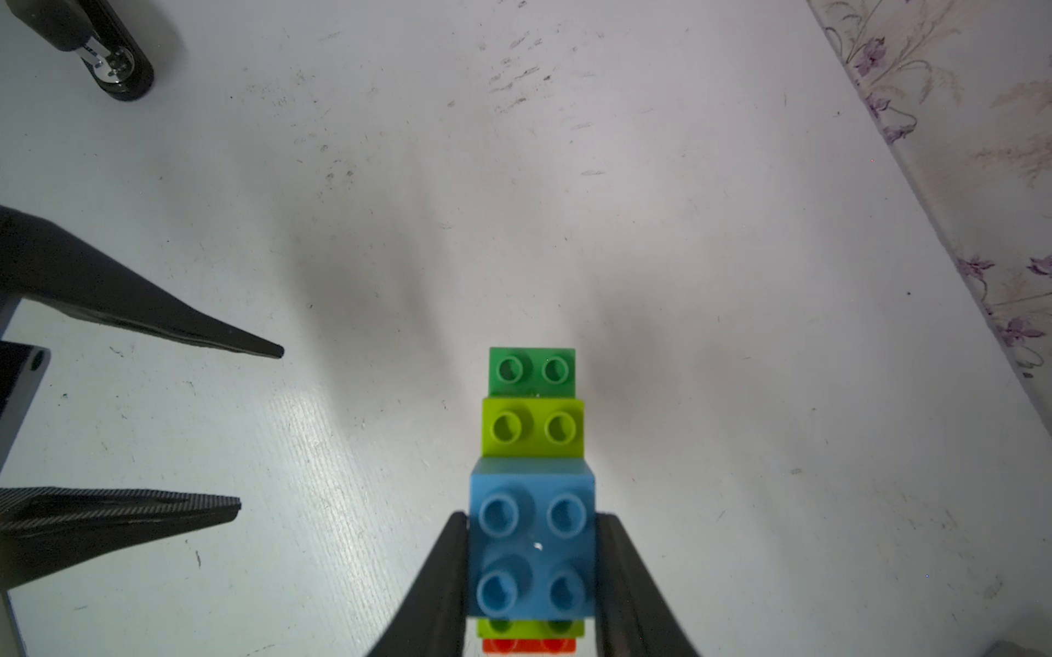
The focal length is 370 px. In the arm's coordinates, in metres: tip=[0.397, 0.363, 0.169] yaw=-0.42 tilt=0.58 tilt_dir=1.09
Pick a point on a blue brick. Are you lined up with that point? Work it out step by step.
Blue brick: pixel (531, 537)
Going straight down, the gripper lands at: (532, 536)
Gap right in the picture ≈ -0.001 m
Gap up in the picture ≈ 0.004 m
Picture right, in the arm's axes = (cos(yaw), sin(yaw)) = (cos(-0.42), sin(-0.42)) = (0.913, -0.408)
Picture up, in the arm's axes = (-sin(yaw), cos(yaw)) = (0.408, 0.913)
Move = gap right · picture right + gap up · picture up = -0.001 · (0.913, -0.408) + 0.004 · (0.408, 0.913) = (0.001, 0.004) m
Goal = tip + move = (0.397, 0.363) + (0.001, 0.004) = (0.398, 0.367) m
Length of the move = √(0.001² + 0.004²) = 0.004 m
Lined up (within 0.02 m)? 0.004 < 0.02, so yes
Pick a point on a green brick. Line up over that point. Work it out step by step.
Green brick: pixel (527, 373)
Going straight down, the gripper lands at: (532, 536)
Gap right in the picture ≈ -0.001 m
Gap up in the picture ≈ 0.039 m
Picture right, in the arm's axes = (cos(yaw), sin(yaw)) = (cos(-0.42), sin(-0.42)) = (0.913, -0.408)
Picture up, in the arm's axes = (-sin(yaw), cos(yaw)) = (0.408, 0.913)
Move = gap right · picture right + gap up · picture up = -0.001 · (0.913, -0.408) + 0.039 · (0.408, 0.913) = (0.015, 0.036) m
Goal = tip + move = (0.397, 0.363) + (0.015, 0.036) = (0.412, 0.399) m
Length of the move = √(0.015² + 0.036²) = 0.039 m
Lined up before moving (within 0.02 m)? 0.039 ≥ 0.02, so no
